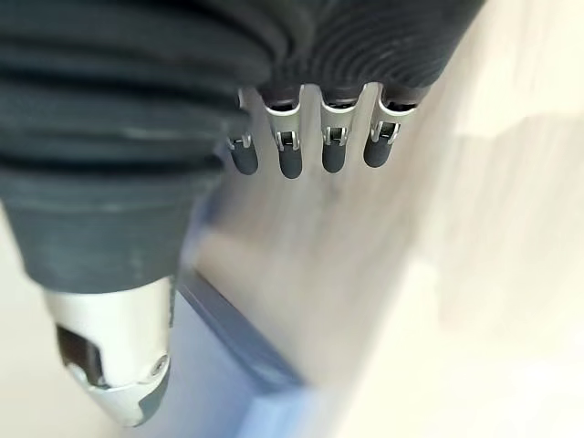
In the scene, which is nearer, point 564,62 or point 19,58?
point 19,58

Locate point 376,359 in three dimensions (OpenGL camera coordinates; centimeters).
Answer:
(6.7, -8.7, -19.6)

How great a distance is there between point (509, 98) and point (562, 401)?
0.151 meters

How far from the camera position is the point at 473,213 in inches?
6.37

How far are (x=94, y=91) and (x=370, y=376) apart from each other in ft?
0.707

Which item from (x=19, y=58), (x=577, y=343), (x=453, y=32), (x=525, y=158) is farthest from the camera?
(x=525, y=158)

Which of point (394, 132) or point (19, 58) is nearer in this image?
point (19, 58)

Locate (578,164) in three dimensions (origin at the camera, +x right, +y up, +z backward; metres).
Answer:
(0.139, 0.031, -0.130)

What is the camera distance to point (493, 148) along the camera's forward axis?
0.514 feet

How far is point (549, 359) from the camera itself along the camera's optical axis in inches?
5.15

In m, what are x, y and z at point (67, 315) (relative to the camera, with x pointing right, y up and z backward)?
(-0.042, -0.017, -0.057)

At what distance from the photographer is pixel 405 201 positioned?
0.631ft

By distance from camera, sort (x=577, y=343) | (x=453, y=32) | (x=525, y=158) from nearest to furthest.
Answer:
(x=453, y=32), (x=577, y=343), (x=525, y=158)

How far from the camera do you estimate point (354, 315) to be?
8.35 inches

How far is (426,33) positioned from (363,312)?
0.180 m

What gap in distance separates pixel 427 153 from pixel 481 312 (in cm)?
9.9

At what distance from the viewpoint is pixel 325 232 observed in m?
0.236

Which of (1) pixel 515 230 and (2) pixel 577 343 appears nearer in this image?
(2) pixel 577 343

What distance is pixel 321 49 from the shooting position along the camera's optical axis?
0.207 feet

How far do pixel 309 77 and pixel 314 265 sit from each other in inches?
7.13

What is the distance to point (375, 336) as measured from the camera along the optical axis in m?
0.198

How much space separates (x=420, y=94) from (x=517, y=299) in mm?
113

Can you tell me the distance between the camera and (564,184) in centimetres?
13.3
